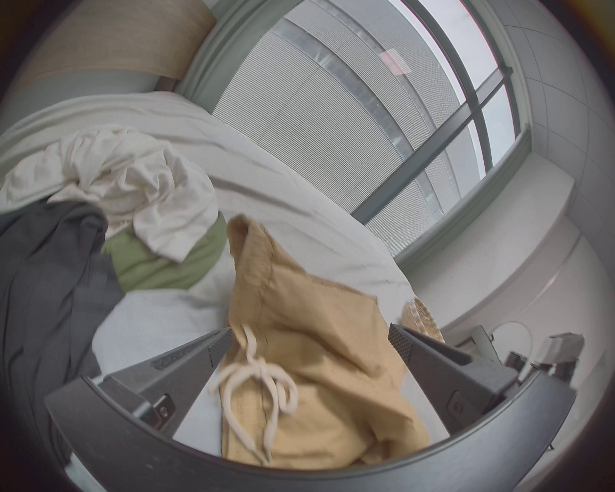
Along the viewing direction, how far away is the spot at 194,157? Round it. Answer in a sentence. In this image, the depth of the spot at 194,157 is roughly 1 foot.
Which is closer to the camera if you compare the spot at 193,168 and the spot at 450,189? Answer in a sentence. For the spot at 193,168 versus the spot at 450,189, closer to the camera is the spot at 193,168.
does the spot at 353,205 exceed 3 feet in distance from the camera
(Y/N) Y
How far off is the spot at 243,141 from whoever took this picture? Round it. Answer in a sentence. From the viewpoint of this photo, the spot at 243,141 is 2 feet away.
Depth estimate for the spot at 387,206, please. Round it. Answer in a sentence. Seen from the camera, the spot at 387,206 lies at a depth of 4 feet.
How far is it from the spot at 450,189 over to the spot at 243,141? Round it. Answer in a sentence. From the spot at 450,189 to the spot at 243,141 it is 6 feet.
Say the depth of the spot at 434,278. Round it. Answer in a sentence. In this image, the depth of the spot at 434,278 is roughly 5 feet.
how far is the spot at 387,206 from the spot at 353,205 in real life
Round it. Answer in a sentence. The spot at 353,205 and the spot at 387,206 sit about 1 foot from each other.
